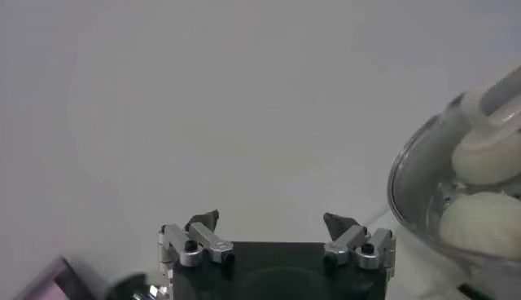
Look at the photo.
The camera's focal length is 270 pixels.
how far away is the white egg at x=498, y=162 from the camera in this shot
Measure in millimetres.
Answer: Approximately 295 millimeters.
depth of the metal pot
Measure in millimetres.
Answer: Maybe 320 millimeters.
